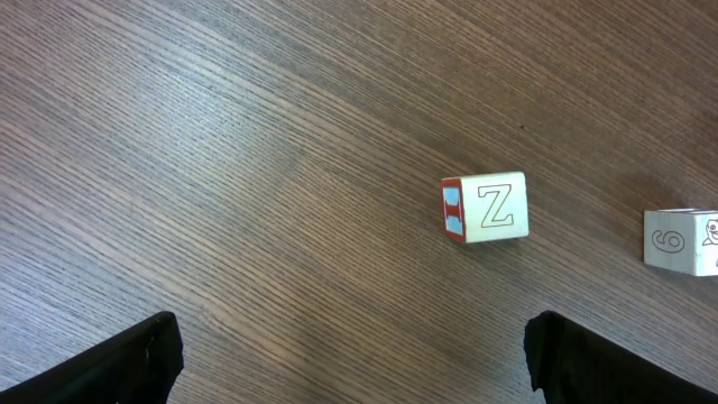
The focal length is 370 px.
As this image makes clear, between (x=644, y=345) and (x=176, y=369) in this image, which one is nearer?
(x=176, y=369)

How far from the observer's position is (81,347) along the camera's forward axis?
7.04 inches

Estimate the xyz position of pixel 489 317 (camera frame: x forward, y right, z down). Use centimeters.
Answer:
(19.8, 7.0, 6.2)

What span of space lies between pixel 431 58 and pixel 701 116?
159 millimetres

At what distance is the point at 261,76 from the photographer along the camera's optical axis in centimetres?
18.3

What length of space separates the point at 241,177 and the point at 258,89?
4.5 centimetres

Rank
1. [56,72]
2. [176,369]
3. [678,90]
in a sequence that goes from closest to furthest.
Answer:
[176,369]
[56,72]
[678,90]

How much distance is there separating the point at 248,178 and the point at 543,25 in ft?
0.580

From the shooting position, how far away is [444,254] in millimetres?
194

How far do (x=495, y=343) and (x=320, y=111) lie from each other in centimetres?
15.6

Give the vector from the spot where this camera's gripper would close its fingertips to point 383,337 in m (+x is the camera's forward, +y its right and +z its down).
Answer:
(0.097, 0.013, 0.037)

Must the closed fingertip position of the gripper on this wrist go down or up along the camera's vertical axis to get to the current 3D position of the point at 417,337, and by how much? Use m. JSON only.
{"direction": "down", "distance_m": 0.038}

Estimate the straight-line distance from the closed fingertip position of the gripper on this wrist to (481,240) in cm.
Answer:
9.1

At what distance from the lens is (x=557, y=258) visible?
0.200m

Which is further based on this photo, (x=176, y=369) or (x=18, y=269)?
(x=18, y=269)

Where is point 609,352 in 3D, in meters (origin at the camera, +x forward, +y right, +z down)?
(0.070, 0.048, 0.029)

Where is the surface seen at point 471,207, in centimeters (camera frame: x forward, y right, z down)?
(16.3, 5.0, 0.2)

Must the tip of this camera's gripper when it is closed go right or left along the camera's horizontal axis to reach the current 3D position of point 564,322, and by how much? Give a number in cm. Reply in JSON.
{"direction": "right", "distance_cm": 4.9}

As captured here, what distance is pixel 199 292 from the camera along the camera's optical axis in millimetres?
183

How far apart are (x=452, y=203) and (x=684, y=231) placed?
0.118m

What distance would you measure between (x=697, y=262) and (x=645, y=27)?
0.129 meters

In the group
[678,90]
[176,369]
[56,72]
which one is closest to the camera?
[176,369]

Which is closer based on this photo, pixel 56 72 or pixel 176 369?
pixel 176 369

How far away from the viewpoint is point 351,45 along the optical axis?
18.6cm

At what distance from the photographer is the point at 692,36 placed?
202 millimetres

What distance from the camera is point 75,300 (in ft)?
0.584

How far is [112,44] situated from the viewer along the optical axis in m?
0.176
